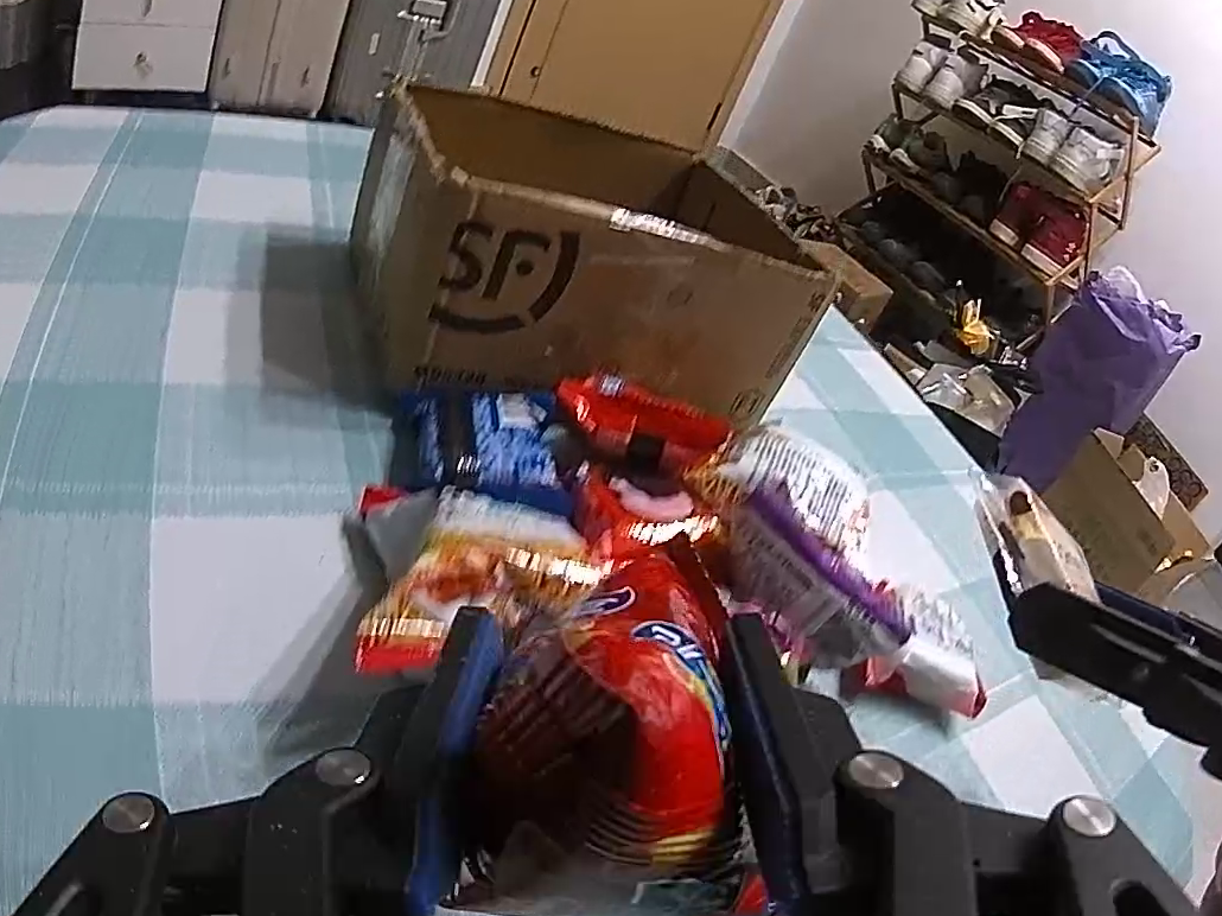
Input: What's the range from the camera to the shoe rack seen at [1106, 209]? I need it in inches.
Output: 54.1 inches.
Input: Jaw opening for the red snack bag seen at [659, 433]? I need it in inches.
Output: 1.1 inches.
Input: I'm curious how long the red snack bag seen at [659, 433] is. I need it in inches.
Output: 2.5 inches.
